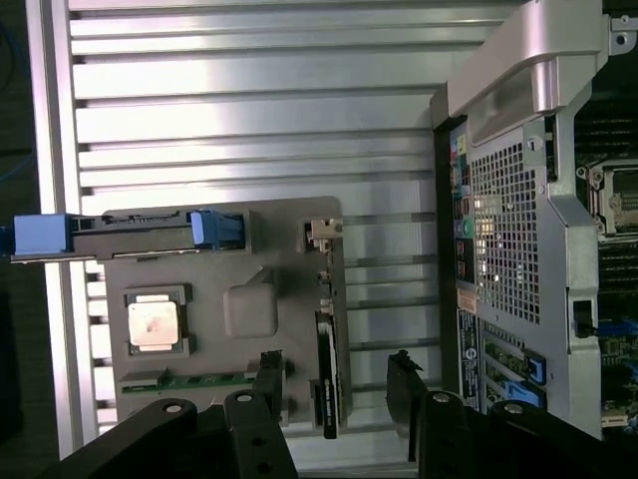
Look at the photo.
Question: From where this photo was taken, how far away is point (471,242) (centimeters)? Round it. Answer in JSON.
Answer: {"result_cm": 32}

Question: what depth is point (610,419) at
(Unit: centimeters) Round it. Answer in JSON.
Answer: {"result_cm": 35}

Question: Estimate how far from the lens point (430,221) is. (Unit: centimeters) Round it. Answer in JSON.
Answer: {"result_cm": 37}

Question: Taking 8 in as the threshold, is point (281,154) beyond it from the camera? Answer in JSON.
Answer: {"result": true}

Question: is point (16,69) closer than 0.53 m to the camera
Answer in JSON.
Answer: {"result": false}

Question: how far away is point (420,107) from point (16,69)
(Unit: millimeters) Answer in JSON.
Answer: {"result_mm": 1420}

